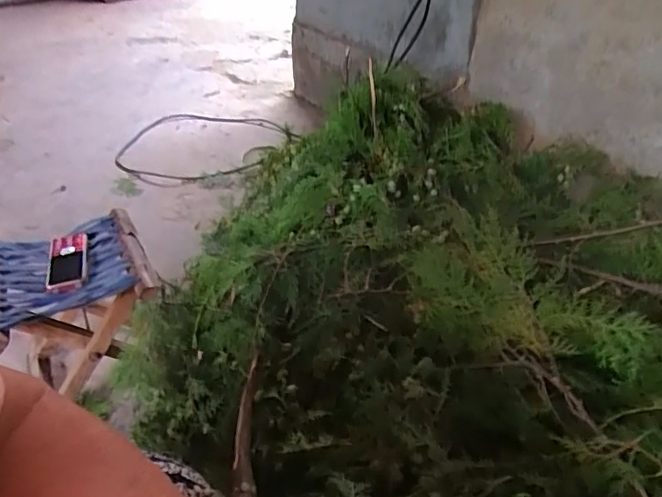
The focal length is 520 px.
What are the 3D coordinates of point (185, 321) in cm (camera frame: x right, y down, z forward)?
(-22.0, 11.1, 78.1)

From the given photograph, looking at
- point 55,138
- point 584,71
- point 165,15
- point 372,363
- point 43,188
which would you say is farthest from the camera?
point 165,15

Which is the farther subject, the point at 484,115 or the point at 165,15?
the point at 165,15

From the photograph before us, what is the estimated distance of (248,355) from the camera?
0.79 m

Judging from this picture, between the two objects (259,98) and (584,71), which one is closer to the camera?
(584,71)

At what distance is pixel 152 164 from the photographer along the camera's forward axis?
144.0 cm

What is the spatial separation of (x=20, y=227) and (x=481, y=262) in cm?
113.6

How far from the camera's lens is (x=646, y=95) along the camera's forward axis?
3.025 feet

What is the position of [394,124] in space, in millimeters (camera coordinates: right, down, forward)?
(124, -244, 1014)

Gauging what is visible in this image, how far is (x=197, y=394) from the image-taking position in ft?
2.57

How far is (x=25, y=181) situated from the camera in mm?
1391

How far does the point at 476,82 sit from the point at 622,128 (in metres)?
0.32

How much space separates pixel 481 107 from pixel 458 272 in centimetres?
65.6

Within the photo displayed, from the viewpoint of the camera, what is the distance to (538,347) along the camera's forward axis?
53.4cm

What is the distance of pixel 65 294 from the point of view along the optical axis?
0.76 meters

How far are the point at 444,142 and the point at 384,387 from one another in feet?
1.94

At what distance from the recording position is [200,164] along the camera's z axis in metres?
1.44

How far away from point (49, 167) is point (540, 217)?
1.27 m

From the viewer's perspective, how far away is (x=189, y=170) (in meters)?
1.43

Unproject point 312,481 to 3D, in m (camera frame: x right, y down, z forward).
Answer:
(-0.021, 0.273, 0.607)

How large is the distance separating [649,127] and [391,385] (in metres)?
0.71

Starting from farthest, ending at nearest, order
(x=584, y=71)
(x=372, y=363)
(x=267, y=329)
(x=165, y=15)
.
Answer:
(x=165, y=15) → (x=584, y=71) → (x=267, y=329) → (x=372, y=363)

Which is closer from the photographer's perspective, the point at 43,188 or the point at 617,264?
the point at 617,264
